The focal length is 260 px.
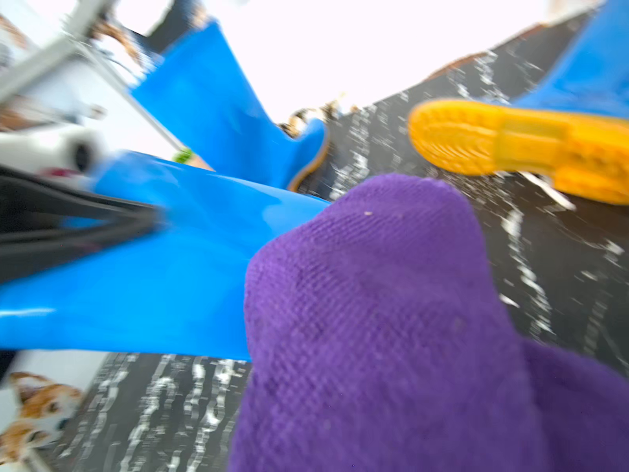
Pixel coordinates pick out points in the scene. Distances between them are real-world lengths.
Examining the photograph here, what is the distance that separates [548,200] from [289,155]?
370 mm

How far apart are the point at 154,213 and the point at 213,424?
1.020ft

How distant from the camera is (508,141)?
0.24 meters

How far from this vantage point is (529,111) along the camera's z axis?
0.731 feet

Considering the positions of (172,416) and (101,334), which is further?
(172,416)

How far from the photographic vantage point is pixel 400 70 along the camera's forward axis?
53.1 centimetres

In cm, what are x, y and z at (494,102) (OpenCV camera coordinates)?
(25.8, -17.7, 37.5)

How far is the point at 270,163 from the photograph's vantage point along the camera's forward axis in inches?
18.03

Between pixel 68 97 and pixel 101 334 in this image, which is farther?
pixel 68 97

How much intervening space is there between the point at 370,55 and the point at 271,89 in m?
0.26

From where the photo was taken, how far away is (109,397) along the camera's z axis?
0.48 m

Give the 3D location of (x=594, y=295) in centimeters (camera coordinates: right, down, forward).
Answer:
(21.9, 4.3, 20.2)

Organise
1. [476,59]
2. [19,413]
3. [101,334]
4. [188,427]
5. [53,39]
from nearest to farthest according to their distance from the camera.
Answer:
1. [101,334]
2. [188,427]
3. [476,59]
4. [19,413]
5. [53,39]

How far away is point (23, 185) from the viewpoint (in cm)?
10.8

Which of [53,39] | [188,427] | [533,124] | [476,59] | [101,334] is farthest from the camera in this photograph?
[53,39]

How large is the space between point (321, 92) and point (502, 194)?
1.531ft

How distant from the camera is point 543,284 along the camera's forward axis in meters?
0.22

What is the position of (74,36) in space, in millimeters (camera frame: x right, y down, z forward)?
(-561, -436, 629)

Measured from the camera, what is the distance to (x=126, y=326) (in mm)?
110

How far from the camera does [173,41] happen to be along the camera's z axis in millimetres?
613

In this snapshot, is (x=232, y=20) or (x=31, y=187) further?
(x=232, y=20)

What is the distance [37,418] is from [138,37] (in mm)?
780

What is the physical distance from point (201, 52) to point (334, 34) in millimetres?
291
